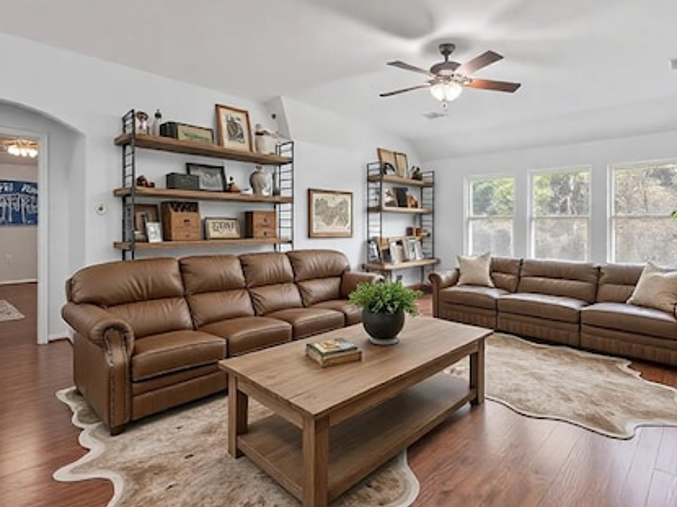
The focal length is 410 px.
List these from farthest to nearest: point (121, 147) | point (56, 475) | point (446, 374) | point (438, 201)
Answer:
point (438, 201) > point (121, 147) > point (446, 374) > point (56, 475)

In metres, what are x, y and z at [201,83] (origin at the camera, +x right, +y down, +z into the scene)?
(-1.34, -1.69, 4.14)

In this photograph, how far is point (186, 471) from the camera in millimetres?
2169

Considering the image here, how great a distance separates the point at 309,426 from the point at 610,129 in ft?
16.6

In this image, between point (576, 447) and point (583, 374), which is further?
point (583, 374)

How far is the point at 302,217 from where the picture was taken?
5176mm

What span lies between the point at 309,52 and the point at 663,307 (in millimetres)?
3855

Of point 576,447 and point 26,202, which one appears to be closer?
point 576,447

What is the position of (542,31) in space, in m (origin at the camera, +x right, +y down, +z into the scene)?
(1.48, -1.61, 2.81)

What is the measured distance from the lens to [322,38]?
10.2 ft

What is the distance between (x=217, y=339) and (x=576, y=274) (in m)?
3.85

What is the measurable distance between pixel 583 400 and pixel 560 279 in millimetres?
2146

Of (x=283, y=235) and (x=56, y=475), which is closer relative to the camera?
(x=56, y=475)

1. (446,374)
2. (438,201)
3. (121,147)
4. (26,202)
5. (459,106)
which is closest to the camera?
(446,374)

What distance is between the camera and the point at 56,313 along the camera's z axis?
446 cm

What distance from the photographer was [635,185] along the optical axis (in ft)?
15.6

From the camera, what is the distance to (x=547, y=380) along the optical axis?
3110 mm

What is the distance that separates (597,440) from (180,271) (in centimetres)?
324

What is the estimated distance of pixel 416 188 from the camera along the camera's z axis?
6805 mm

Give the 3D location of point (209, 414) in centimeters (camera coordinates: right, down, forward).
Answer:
(-81, 103, 278)

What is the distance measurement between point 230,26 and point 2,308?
5.51 meters

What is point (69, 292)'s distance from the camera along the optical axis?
3155 mm

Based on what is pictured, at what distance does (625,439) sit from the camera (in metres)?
2.27
